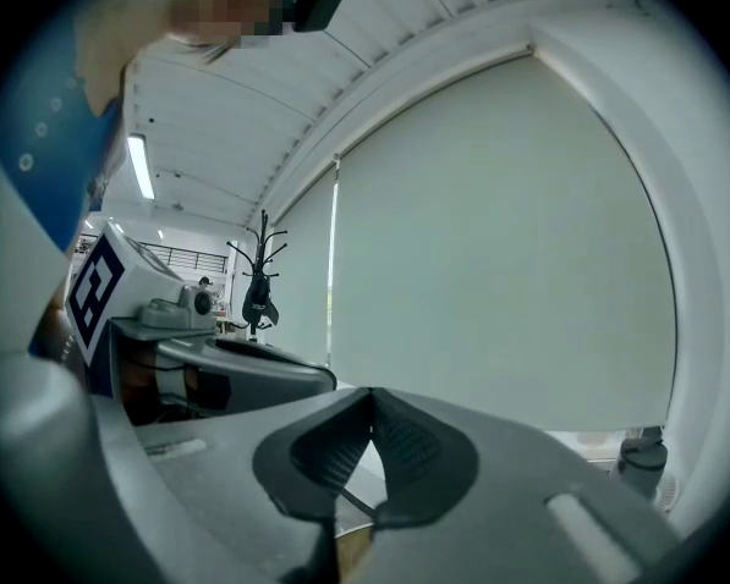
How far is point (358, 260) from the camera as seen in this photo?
4.014 feet

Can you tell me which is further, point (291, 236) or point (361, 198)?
point (291, 236)

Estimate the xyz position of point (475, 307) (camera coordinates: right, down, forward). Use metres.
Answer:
(0.445, 0.061, 0.673)

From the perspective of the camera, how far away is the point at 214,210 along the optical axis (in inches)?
114.67

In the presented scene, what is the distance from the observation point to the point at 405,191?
1.000 m

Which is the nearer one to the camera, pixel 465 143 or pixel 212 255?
pixel 465 143

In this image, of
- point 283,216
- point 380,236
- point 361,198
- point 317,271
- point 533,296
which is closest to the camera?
point 533,296

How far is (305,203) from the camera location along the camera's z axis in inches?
81.11

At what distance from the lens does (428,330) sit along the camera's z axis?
2.658 ft

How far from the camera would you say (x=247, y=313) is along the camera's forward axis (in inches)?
39.00

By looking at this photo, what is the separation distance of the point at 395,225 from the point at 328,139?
1.323 meters

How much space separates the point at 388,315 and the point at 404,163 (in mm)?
971

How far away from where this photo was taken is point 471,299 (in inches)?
27.07

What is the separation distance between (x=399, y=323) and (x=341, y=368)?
57.7 cm

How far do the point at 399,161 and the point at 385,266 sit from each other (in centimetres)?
72.7

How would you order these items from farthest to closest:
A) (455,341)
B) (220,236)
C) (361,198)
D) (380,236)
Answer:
1. (220,236)
2. (361,198)
3. (380,236)
4. (455,341)

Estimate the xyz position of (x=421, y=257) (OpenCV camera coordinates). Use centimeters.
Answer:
(28.0, -17.5, 88.4)

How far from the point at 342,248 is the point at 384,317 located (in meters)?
0.655

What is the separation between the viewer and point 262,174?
2255 mm

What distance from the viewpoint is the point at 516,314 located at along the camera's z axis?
0.555 meters

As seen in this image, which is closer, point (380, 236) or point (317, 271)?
point (380, 236)

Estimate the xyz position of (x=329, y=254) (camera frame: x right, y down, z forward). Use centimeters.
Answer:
(-29.5, -31.0, 150.1)

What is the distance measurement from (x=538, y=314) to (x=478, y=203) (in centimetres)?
52.7
